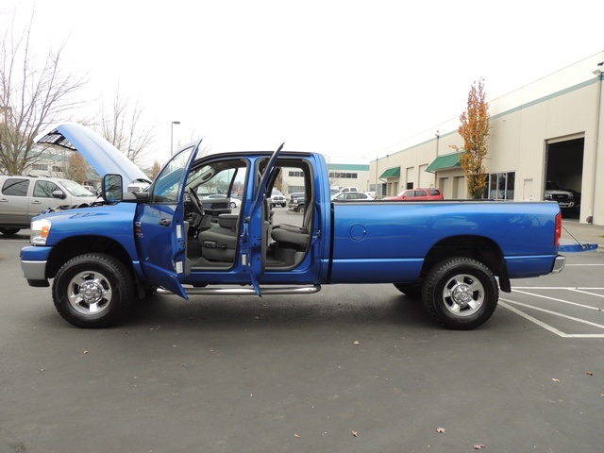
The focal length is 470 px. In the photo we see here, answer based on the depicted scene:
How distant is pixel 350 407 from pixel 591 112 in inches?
852

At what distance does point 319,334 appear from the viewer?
5.12 metres

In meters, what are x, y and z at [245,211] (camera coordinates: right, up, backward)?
(-0.61, 0.16, -5.06)

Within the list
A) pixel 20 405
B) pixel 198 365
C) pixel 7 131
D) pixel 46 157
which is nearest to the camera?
pixel 20 405

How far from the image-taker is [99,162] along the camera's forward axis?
5637mm

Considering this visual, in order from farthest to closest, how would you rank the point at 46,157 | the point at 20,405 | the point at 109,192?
the point at 46,157
the point at 109,192
the point at 20,405

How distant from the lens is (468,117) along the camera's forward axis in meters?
30.5

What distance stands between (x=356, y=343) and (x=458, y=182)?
33.0 metres

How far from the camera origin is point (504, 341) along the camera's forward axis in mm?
4953

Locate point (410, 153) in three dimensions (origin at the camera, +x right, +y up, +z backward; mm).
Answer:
(10570, 7154, -45875)

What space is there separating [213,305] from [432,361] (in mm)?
3159

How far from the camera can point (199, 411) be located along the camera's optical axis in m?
3.33

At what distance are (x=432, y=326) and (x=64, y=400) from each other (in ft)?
12.7

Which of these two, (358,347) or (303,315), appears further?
(303,315)

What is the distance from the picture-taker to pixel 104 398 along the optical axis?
3508 mm

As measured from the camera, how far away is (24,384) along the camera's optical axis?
3727 millimetres

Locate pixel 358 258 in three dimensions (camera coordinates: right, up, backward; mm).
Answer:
(622, -350, -5191)

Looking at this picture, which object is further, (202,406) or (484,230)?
(484,230)

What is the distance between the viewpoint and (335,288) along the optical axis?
7730mm

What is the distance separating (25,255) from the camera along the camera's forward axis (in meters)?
5.15

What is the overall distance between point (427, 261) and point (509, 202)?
45.2 inches

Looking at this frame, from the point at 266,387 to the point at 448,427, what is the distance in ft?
4.59

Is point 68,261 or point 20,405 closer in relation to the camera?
point 20,405
